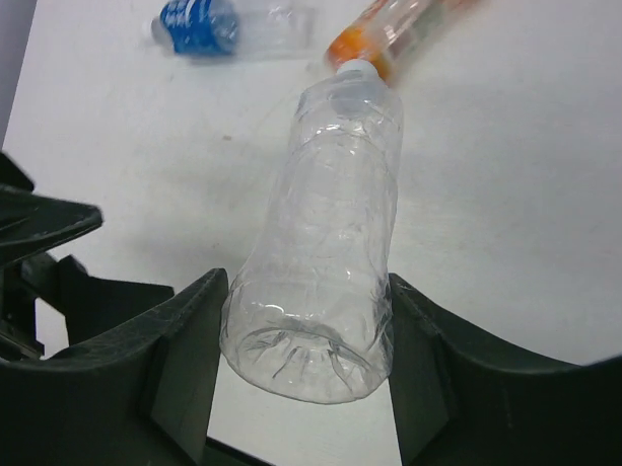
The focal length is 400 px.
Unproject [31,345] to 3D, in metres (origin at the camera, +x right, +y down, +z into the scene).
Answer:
(-0.176, 0.071, 0.250)

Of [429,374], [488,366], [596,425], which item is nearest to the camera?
[596,425]

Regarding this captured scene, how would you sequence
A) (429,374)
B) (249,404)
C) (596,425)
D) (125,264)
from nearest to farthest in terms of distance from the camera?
(596,425) < (429,374) < (249,404) < (125,264)

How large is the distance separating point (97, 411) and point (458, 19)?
1.537 ft

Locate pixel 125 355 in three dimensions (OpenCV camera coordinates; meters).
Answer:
(-0.033, 0.022, 0.071)

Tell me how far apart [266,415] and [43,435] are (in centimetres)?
42.5

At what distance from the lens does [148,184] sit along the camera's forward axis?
516 mm

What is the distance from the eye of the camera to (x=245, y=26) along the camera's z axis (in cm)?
49.1

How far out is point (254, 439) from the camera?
0.439 m

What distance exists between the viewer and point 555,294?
0.360 metres

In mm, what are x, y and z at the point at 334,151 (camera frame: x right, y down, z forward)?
(9, -33, 160)

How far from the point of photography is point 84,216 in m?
0.204

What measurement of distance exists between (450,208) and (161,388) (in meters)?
0.363

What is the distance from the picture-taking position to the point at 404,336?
0.357 ft

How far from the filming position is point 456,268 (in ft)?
1.278

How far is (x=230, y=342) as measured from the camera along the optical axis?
0.418 feet

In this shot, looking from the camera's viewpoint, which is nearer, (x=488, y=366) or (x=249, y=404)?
(x=488, y=366)

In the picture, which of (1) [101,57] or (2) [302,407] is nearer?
(2) [302,407]

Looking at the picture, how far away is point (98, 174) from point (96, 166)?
13 mm

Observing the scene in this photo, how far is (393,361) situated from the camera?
0.406 ft

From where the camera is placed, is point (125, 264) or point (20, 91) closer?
point (125, 264)

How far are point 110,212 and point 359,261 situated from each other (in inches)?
19.39

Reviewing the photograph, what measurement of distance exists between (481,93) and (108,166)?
1.553 ft
